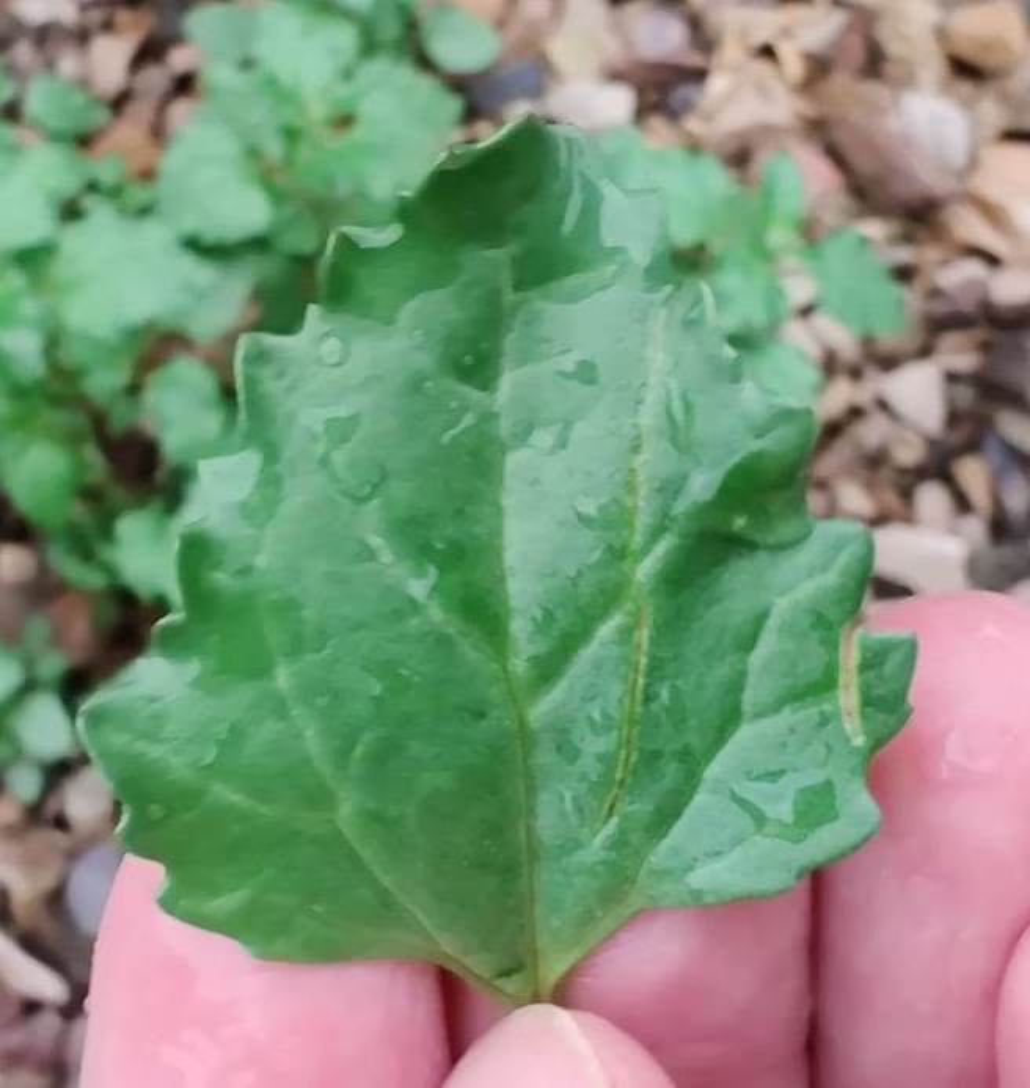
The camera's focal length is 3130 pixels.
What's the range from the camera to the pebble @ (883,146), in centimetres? 42 cm
